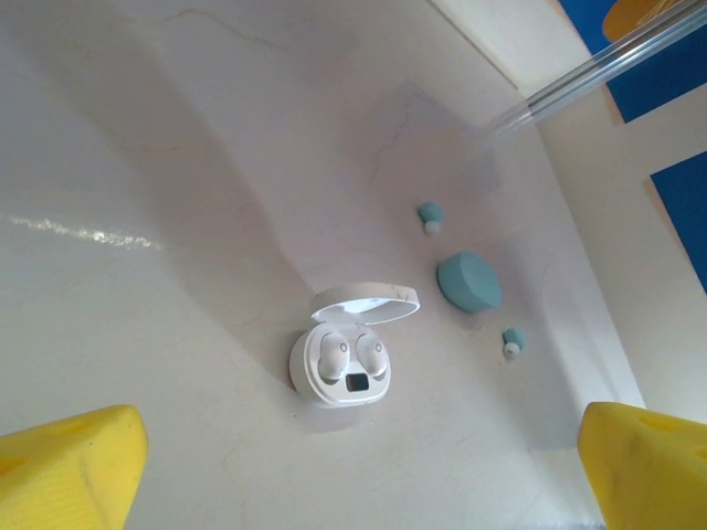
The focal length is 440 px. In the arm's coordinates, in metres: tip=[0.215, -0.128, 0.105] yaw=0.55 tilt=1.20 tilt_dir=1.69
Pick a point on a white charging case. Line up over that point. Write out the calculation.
White charging case: pixel (328, 392)
Spot straight below the gripper: (163, 469)
Gap right in the picture ≈ 0.061 m
Gap up in the picture ≈ 0.036 m
Picture right, in the arm's axes = (cos(yaw), sin(yaw)) = (cos(0.55), sin(0.55)) = (0.853, 0.523)
Picture up, in the arm's axes = (-sin(yaw), cos(yaw)) = (-0.523, 0.853)
Move = gap right · picture right + gap up · picture up = 0.061 · (0.853, 0.523) + 0.036 · (-0.523, 0.853) = (0.033, 0.063) m
Target = tip + move = (0.215, -0.128) + (0.033, 0.063) = (0.248, -0.065) m
Distance to move = √(0.033² + 0.063²) = 0.071 m
Lined up to begin with (within 0.02 m)? 0.071 ≥ 0.02, so no
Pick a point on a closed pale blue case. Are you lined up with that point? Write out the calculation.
Closed pale blue case: pixel (467, 281)
Spot straight below the gripper: (163, 469)
Gap right in the picture ≈ 0.187 m
Gap up in the picture ≈ 0.141 m
Picture right, in the arm's axes = (cos(yaw), sin(yaw)) = (cos(0.55), sin(0.55)) = (0.853, 0.523)
Picture up, in the arm's axes = (-sin(yaw), cos(yaw)) = (-0.523, 0.853)
Move = gap right · picture right + gap up · picture up = 0.187 · (0.853, 0.523) + 0.141 · (-0.523, 0.853) = (0.086, 0.218) m
Target = tip + move = (0.215, -0.128) + (0.086, 0.218) = (0.301, 0.090) m
Distance to move = √(0.086² + 0.218²) = 0.234 m
Lined up (within 0.02 m)? 0.234 ≥ 0.02, so no
